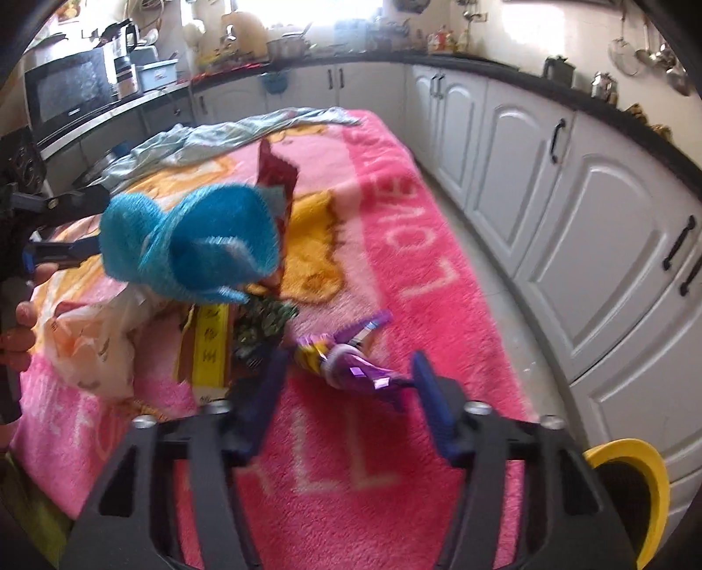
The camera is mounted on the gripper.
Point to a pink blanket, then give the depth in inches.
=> 395,272, 8 inches
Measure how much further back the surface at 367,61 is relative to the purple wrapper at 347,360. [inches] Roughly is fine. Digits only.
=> 40
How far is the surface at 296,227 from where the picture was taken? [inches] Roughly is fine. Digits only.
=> 9
